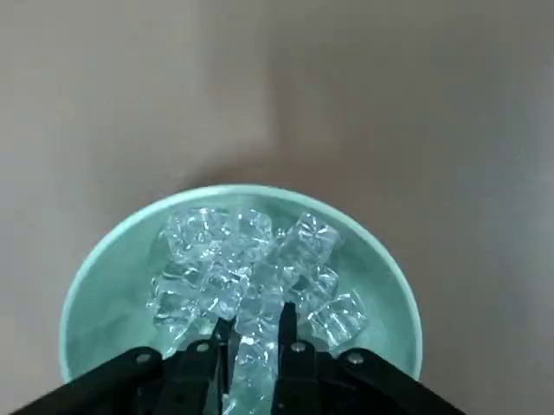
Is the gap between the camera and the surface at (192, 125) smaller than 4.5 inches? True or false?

False

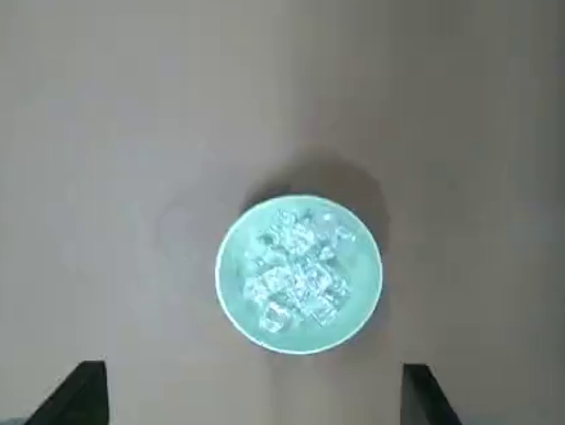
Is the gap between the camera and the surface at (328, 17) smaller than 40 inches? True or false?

True

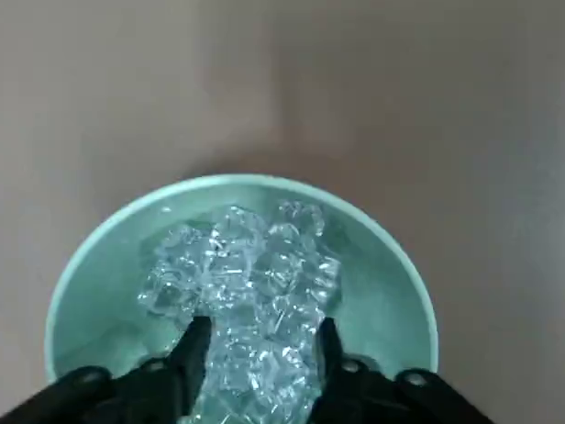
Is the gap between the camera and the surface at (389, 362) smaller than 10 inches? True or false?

True

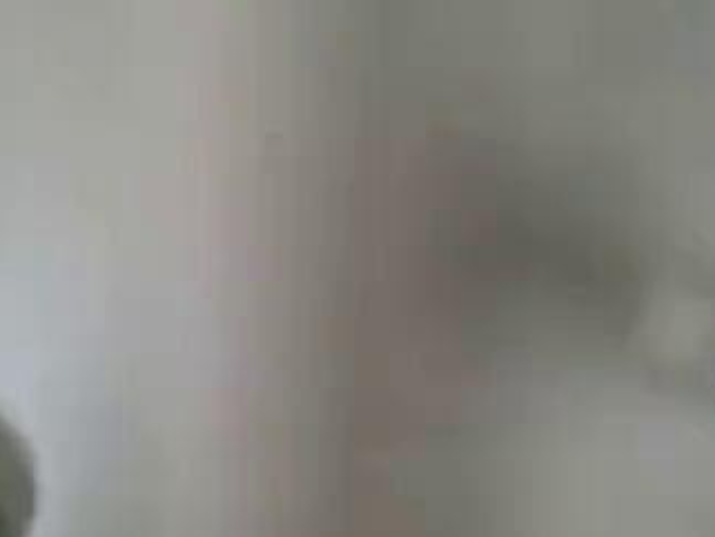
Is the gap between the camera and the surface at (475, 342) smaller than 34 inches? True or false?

True

